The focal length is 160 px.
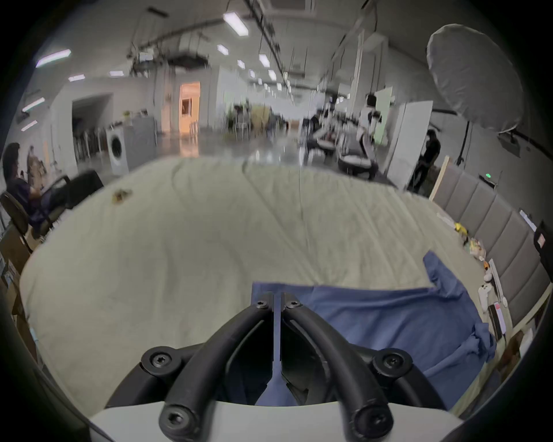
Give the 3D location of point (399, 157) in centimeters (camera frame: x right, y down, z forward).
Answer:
(235.5, -124.1, 243.5)

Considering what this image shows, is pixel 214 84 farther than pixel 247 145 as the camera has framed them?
Yes

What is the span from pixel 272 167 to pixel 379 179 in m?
2.943

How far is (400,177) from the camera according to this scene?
2379mm

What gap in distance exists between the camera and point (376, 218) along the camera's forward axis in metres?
0.502

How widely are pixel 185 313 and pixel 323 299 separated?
0.217 meters

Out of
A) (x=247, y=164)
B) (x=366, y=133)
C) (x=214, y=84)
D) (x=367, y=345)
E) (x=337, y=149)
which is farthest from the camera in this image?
(x=214, y=84)

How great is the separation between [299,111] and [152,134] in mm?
5546

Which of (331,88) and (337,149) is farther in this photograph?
(331,88)

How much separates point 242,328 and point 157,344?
0.201 meters

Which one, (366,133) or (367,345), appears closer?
(367,345)

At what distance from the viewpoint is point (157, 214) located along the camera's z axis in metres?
0.369

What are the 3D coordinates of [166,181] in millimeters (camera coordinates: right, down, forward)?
(-435, -160, 541)

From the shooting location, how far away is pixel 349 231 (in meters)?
0.419

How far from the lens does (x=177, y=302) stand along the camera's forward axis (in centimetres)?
20.3

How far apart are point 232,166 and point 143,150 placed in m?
1.992

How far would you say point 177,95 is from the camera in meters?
4.558

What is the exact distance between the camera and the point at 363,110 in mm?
2080

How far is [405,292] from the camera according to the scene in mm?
257

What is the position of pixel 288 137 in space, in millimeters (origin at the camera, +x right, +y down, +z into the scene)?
(414, -3003, 5374)

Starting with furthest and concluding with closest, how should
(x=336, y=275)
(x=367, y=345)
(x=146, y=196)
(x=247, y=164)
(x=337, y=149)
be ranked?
(x=337, y=149) → (x=247, y=164) → (x=146, y=196) → (x=336, y=275) → (x=367, y=345)

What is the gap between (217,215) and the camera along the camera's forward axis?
0.398 meters

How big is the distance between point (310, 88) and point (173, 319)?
7.459m
